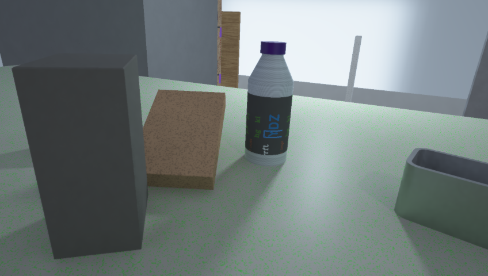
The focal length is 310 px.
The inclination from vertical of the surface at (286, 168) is 90 degrees.
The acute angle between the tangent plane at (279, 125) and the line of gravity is 0 degrees.
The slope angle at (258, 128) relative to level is 90 degrees.
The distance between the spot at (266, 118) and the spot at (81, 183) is 213 millimetres.
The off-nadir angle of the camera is 69 degrees.
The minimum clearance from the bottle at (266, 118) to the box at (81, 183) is 135 millimetres.
